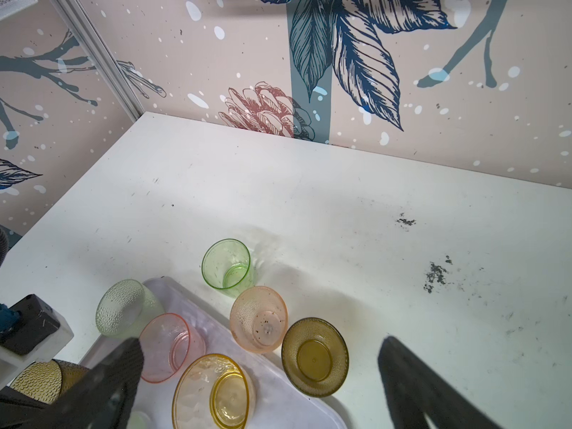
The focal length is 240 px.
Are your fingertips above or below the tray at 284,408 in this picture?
In the picture, the fingertips are above the tray at 284,408.
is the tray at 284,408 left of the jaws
no
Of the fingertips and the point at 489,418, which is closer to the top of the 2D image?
The fingertips are nearer the top of the 2D image than the point at 489,418.
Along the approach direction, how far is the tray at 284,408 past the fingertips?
Roughly 10.7 cm ahead of the tips.
